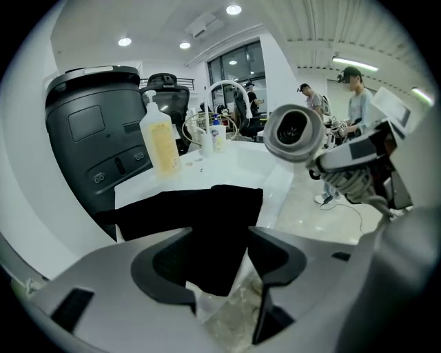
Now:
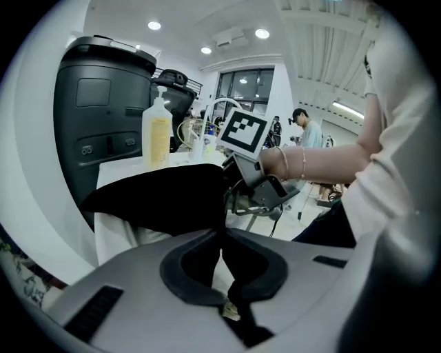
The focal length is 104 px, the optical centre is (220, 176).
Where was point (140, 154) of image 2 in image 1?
[151, 166]
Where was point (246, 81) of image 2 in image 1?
[236, 62]
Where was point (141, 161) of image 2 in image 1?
[153, 173]
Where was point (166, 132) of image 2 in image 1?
[169, 136]
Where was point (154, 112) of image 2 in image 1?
[150, 119]
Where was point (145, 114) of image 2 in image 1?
[142, 124]
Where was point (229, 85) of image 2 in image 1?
[220, 71]
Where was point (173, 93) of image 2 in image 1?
[167, 96]
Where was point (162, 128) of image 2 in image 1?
[164, 133]
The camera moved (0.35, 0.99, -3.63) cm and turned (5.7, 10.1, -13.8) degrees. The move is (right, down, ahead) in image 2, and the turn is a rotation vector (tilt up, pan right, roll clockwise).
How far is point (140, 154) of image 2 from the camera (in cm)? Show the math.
Same point in image 1: (151, 166)
Lens distortion: too large to triangulate
Depth ≈ 53.2 cm
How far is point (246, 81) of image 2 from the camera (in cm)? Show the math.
Same point in image 1: (236, 62)
Lens distortion: too large to triangulate
Depth ≈ 429.9 cm
